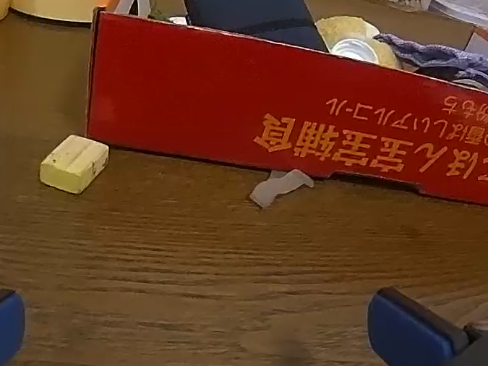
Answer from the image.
(1) What gripper opening do I need for the yellow eraser at pixel (x=76, y=163)? Tell me briefly.
Solution: Looks like 0.026 m.
(2) The pale scrap at pixel (x=279, y=185) and the yellow eraser at pixel (x=76, y=163): distance? Tell me briefly.
Solution: That's roughly 0.101 m.
(3) Distance of the yellow eraser at pixel (x=76, y=163) from the lens? Tell me briefly.
Solution: It's 0.245 m away.
